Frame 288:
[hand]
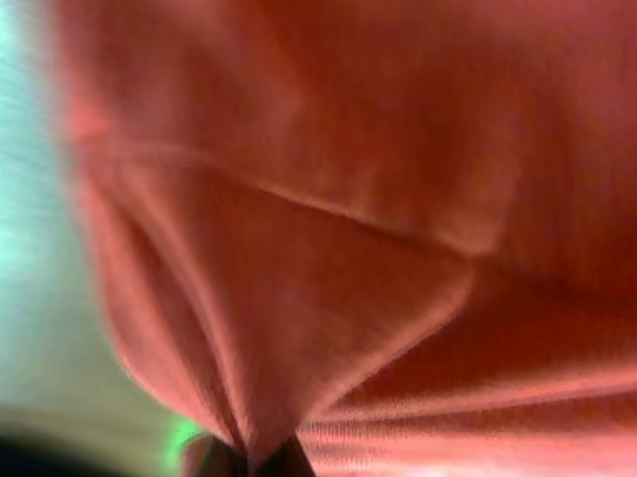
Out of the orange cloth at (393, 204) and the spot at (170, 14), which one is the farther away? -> orange cloth at (393, 204)
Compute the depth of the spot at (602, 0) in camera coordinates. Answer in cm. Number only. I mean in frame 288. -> 8.8
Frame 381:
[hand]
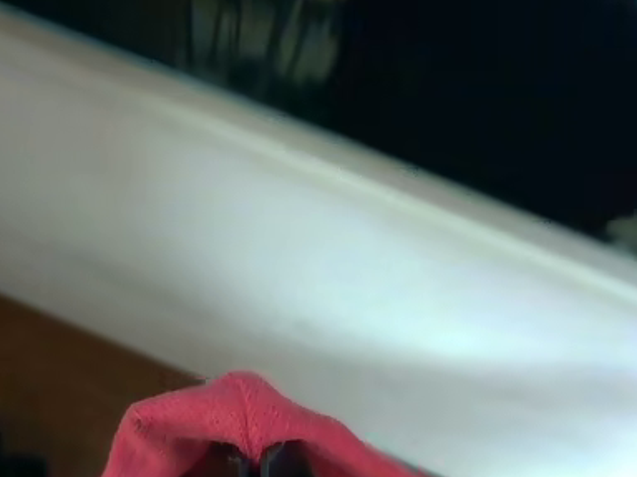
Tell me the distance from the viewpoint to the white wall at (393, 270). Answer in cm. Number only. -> 57.6
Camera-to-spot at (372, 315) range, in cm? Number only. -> 61.7
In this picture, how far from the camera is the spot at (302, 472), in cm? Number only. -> 7.1
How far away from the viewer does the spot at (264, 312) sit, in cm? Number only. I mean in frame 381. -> 64.5
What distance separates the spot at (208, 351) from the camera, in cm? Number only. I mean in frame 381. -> 70.9
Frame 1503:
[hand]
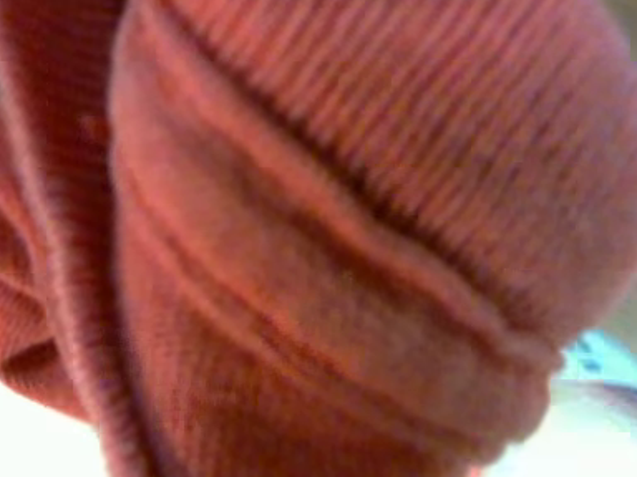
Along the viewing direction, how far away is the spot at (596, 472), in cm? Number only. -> 36.9
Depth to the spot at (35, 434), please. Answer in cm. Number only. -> 40.1
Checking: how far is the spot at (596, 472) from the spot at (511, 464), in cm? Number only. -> 5.3
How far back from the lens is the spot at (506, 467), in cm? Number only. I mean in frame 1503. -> 37.4
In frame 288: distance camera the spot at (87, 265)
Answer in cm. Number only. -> 14.2
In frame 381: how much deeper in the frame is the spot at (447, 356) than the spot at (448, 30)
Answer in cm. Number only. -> 13.8
